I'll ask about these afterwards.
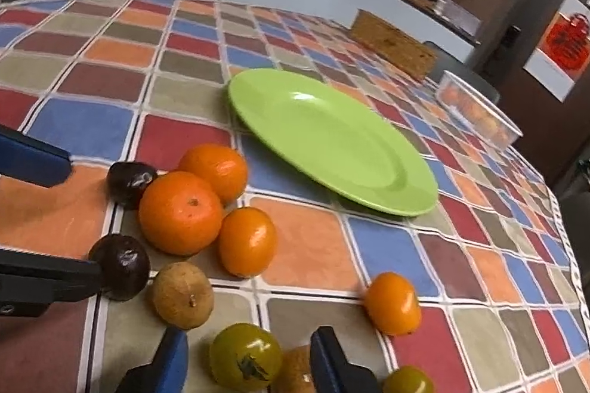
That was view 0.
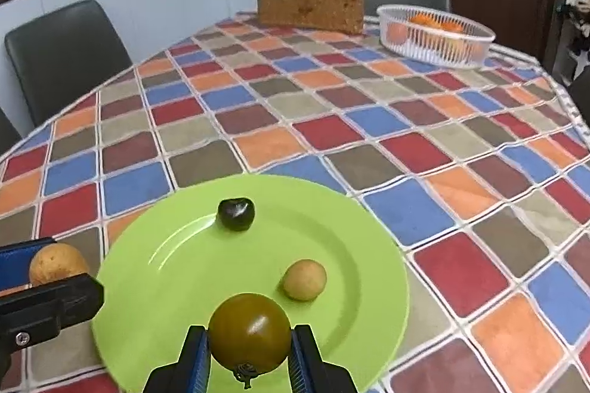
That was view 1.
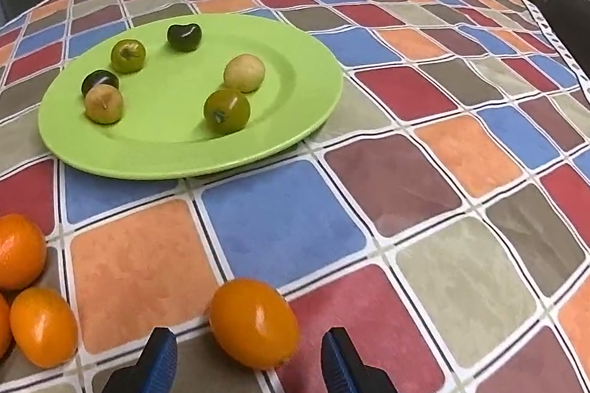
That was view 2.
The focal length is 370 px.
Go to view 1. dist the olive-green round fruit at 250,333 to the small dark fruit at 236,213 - 182 mm
